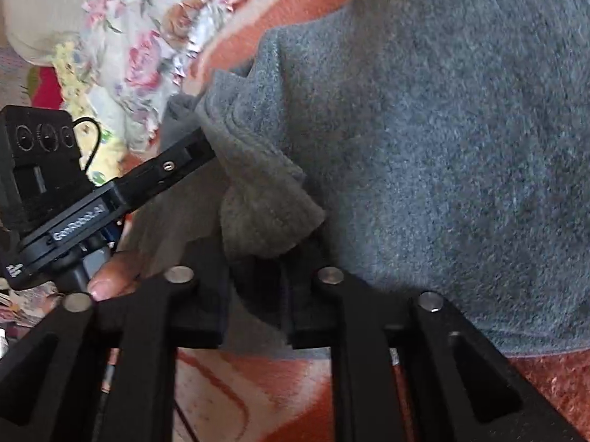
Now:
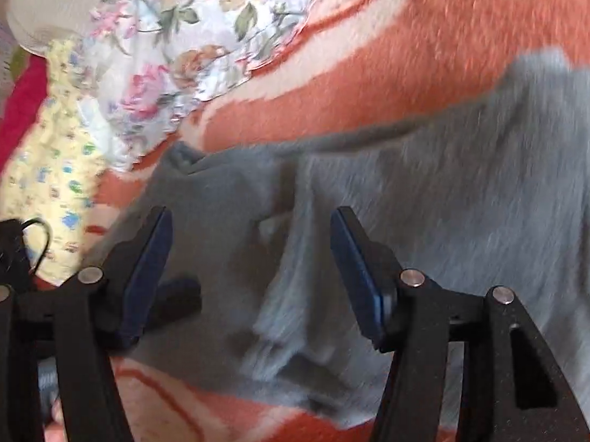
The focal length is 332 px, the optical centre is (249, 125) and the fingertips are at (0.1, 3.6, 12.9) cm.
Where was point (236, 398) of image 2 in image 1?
[273, 360]
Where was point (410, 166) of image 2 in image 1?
out of view
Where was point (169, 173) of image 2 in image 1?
[172, 126]
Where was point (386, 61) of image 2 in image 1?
out of view
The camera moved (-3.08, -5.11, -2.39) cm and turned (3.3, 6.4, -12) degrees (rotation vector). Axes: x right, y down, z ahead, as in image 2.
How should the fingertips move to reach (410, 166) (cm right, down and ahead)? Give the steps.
Same point in image 1: out of view, so can't triangulate
Estimated depth: about 13.6 cm
Right of the camera: about 7.2 cm
Down from the camera: about 1.9 cm
From the fingertips = (right, down, depth) - fingertips = (7.2, 1.9, 13.6) - (0.1, 3.6, 12.9) = (7.1, -1.7, 0.7) cm
Is that point where the fingertips would close? no
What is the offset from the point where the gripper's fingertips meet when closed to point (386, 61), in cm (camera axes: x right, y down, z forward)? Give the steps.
Same point in image 1: out of view, so can't triangulate
Estimated depth: about 23.4 cm
Right of the camera: about 10.4 cm
Down from the camera: about -4.9 cm
From the fingertips = (right, down, depth) - fingertips = (10.4, -4.9, 23.4) - (0.1, 3.6, 12.9) = (10.3, -8.5, 10.5) cm
Is that point where the fingertips would close? no
